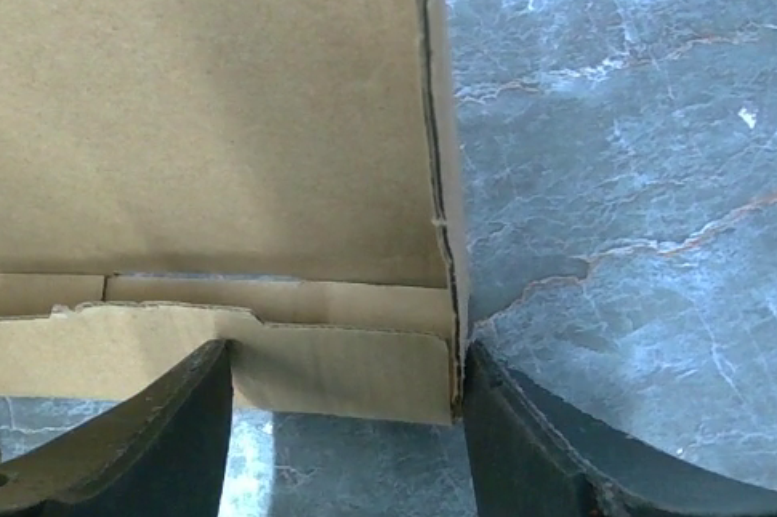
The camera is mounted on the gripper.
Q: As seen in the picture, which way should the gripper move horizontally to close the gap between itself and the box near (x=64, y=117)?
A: left
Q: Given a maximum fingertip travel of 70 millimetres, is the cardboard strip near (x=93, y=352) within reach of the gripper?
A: yes
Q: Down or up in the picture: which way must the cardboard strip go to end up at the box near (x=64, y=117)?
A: up
